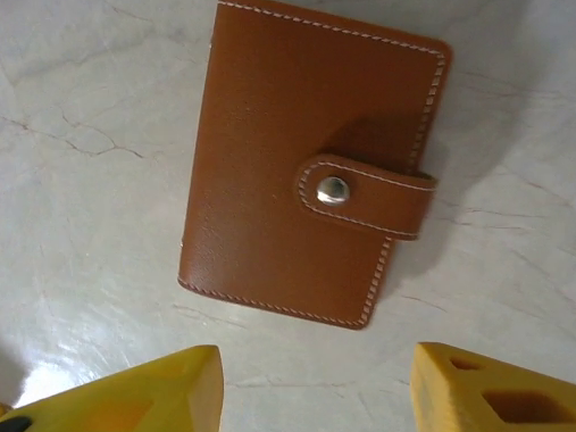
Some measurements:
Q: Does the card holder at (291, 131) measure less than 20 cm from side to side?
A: yes
